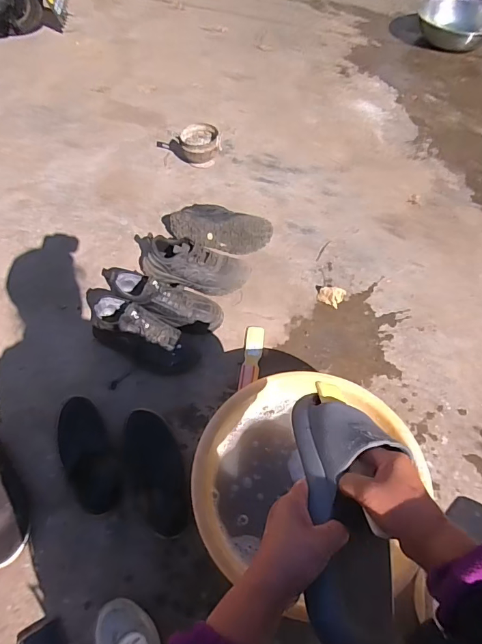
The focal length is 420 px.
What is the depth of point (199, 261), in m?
1.084
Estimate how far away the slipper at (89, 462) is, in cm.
89.5
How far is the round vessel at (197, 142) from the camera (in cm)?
146.3
